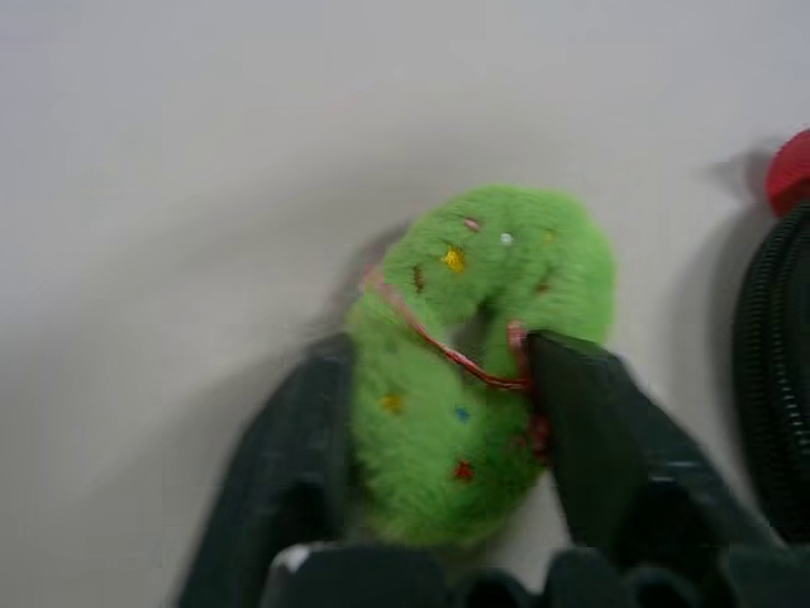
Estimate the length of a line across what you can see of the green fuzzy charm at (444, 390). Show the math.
True size ~ 8.2 cm
Edges: (375, 535), (543, 188)
Size in pixels = sqrt((543 - 375)**2 + (535 - 188)**2) = 386 px
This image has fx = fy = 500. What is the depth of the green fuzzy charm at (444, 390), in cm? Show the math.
Depth = focal length * true size / size in pixels = 500 * 8.2 / 386 = 10.6 cm
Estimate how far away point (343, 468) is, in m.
0.08
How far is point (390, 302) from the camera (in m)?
0.10
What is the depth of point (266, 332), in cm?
10.9
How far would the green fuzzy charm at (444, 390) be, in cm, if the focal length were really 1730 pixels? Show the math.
Depth = focal length * true size / size in pixels = 1730 * 8.2 / 386 = 36.8 cm
